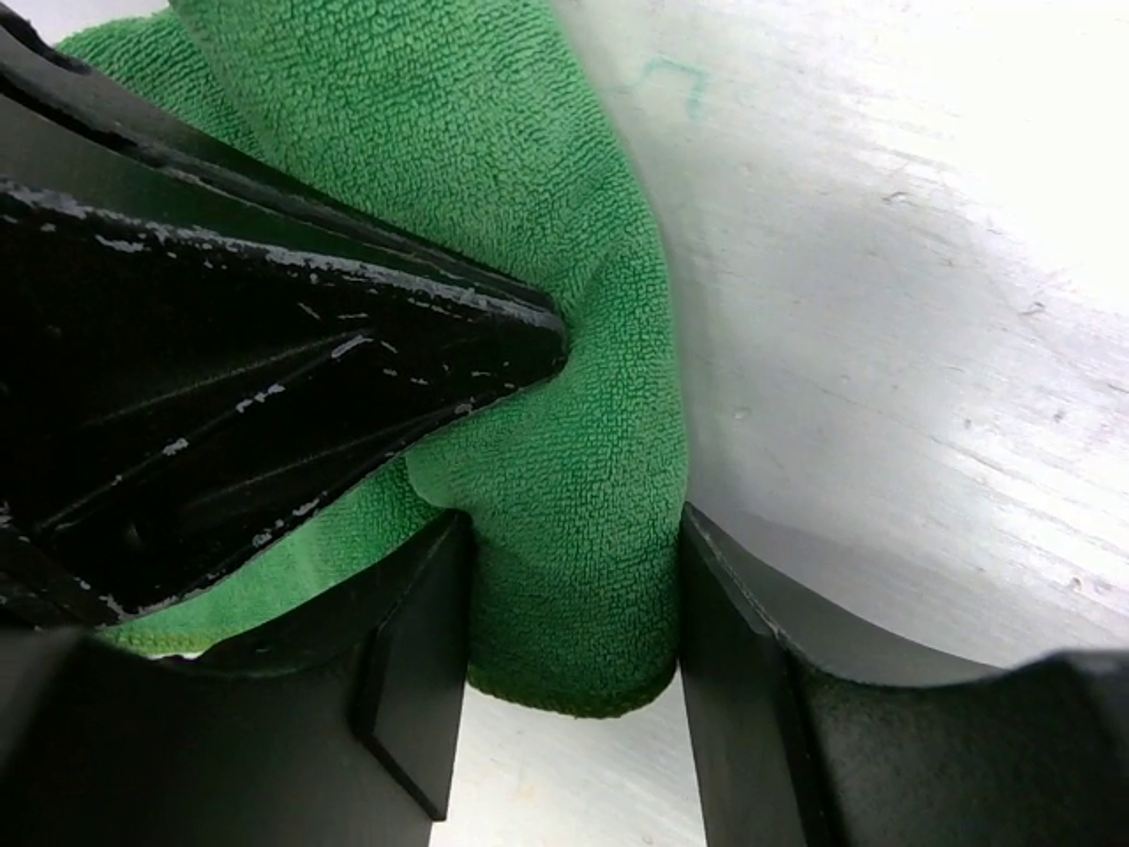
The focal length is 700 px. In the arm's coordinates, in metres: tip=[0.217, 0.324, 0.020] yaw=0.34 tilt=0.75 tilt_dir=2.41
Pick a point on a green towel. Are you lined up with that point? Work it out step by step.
Green towel: pixel (445, 115)
Where the gripper would land if it went straight down: (572, 517)
Offset right in the image ≈ -0.011 m
Offset up in the image ≈ 0.076 m
Image right, in the arm's axes = (cos(yaw), sin(yaw)) = (cos(0.34), sin(0.34)) = (0.943, 0.333)
Image up, in the arm's axes = (-sin(yaw), cos(yaw)) = (-0.333, 0.943)
Move = offset right * image right + offset up * image up = -0.011 * (0.943, 0.333) + 0.076 * (-0.333, 0.943) = (-0.036, 0.068) m
Goal = tip + move = (0.217, 0.324) + (-0.036, 0.068) = (0.181, 0.392) m
Distance to move = sqrt((-0.036)^2 + 0.068^2) = 0.077 m
Lined up (within 0.02 m)? 0.077 >= 0.02, so no
